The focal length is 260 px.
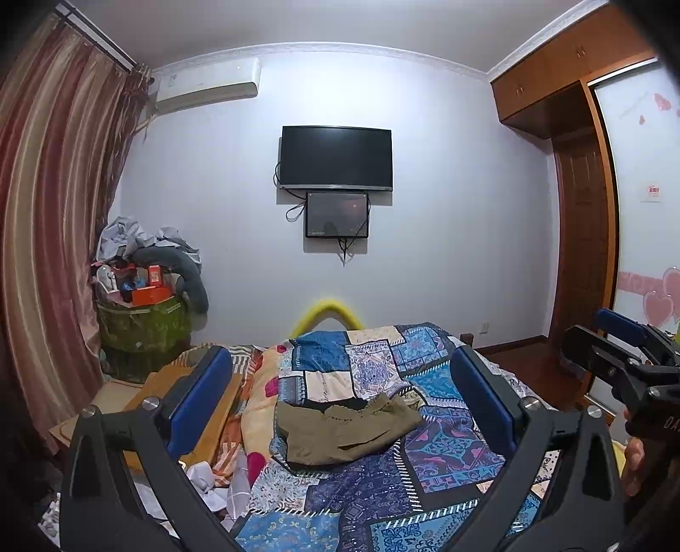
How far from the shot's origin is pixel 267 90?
149.1 centimetres

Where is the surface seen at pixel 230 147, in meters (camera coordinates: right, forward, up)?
(-0.764, 1.534, 0.872)

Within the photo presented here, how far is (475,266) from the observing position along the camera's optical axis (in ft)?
5.962

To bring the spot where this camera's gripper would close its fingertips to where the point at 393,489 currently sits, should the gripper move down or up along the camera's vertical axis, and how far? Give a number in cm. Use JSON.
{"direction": "down", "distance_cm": 30.3}

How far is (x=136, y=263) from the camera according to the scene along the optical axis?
4.344 ft

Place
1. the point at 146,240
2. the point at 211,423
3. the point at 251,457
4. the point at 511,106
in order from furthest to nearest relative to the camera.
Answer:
the point at 511,106 > the point at 146,240 > the point at 211,423 > the point at 251,457

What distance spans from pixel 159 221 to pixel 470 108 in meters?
2.594

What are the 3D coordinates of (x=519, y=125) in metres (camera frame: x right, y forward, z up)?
(1.568, 1.627, 1.313)

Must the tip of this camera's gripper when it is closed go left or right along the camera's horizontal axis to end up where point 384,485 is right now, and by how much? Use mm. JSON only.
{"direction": "right", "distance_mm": 69}

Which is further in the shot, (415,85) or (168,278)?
(415,85)

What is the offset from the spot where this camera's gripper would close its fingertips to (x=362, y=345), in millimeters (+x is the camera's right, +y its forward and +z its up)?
(79, 819, -233)

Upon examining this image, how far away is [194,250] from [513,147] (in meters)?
2.695

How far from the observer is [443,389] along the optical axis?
2.049 feet

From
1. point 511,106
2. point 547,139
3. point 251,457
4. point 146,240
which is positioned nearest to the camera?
point 251,457

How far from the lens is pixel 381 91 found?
1570 mm

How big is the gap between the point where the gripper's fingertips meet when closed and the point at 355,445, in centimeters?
45.7

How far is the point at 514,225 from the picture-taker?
1814 mm

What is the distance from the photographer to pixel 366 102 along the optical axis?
1.572 metres

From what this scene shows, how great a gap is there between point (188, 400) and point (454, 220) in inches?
76.46

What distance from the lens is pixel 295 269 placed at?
66.28 inches

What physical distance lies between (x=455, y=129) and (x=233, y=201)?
5.679 feet

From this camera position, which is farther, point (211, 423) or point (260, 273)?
point (260, 273)

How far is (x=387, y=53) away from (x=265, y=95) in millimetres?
1045

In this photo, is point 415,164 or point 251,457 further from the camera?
point 415,164

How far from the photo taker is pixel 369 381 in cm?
81.1

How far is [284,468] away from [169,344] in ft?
3.986

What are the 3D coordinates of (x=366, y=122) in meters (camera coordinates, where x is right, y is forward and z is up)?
(0.170, 1.595, 1.051)
